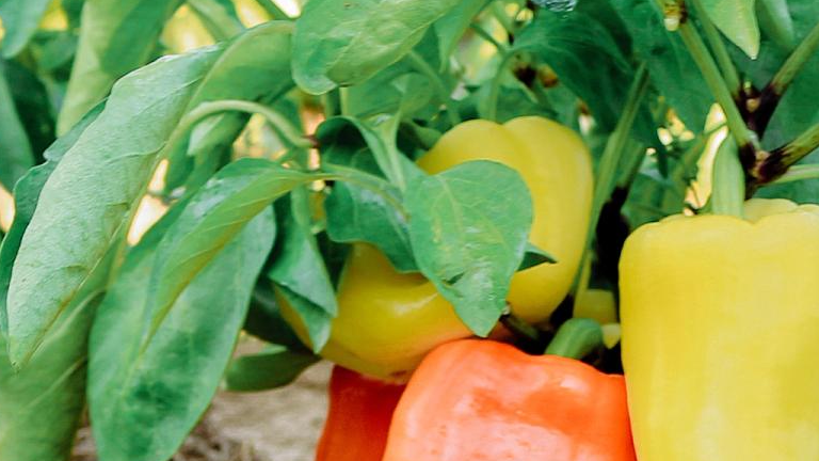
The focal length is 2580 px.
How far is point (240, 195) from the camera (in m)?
0.572
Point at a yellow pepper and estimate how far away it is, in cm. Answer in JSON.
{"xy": [739, 426], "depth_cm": 57.2}
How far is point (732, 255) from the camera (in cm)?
57.4
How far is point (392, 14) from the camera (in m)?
0.535
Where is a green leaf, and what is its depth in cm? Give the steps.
Position in the image: (96, 193)
Opposite edges: (10, 356), (198, 49)
Size in the image = √((198 - 10)² + (356 - 49)²) = 360 px
True size ≈ 7.5 cm
Distance = focal length · true size / size in the image = 2580 · 7.5 / 360 = 53.8 cm
